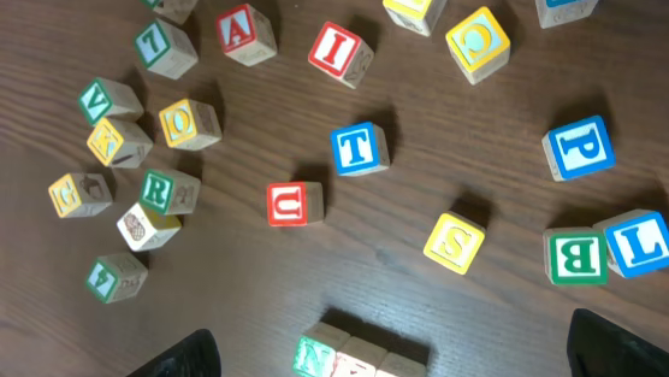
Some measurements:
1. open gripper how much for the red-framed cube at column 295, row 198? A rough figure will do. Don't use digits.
Forty millimetres
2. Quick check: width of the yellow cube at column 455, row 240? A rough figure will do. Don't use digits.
Twenty-nine millimetres
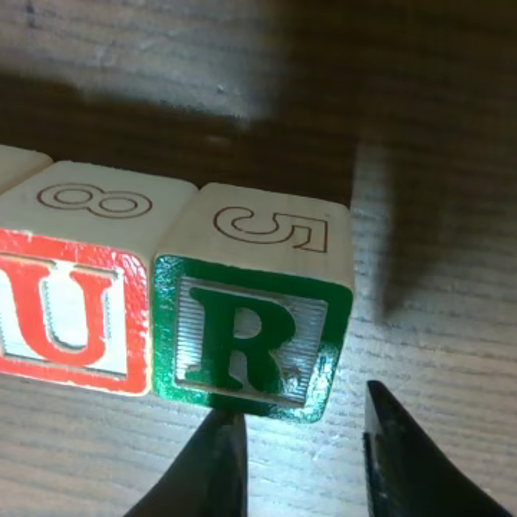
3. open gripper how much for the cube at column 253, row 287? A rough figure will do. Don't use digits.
Twenty-nine millimetres
